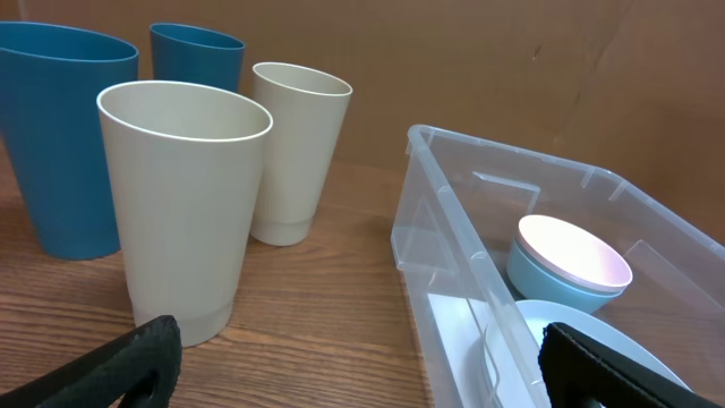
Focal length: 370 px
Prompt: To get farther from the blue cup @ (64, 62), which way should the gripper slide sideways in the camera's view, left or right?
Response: right

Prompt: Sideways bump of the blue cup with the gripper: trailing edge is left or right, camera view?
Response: right

